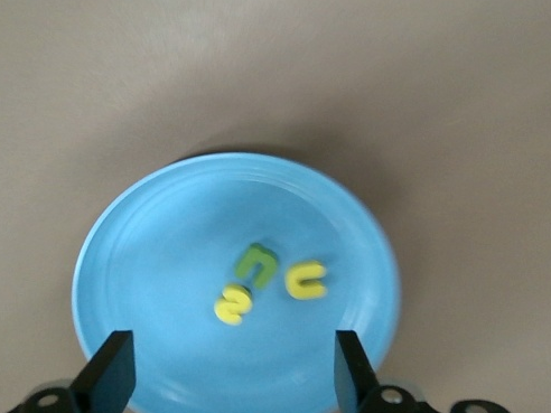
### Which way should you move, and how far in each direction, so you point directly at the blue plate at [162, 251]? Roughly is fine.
2 in left and 0 in up.

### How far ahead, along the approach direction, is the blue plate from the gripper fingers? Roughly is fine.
About 4 in.

